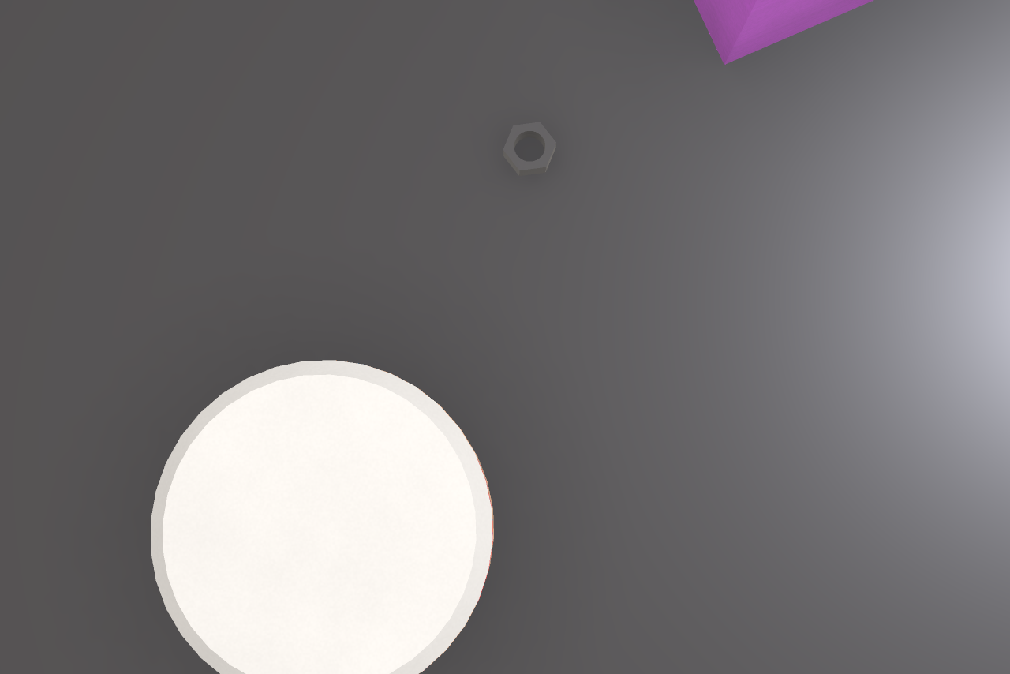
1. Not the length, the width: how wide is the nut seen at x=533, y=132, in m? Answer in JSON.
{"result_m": 0.013}
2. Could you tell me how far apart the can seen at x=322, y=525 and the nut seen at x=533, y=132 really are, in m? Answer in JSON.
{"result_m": 0.123}
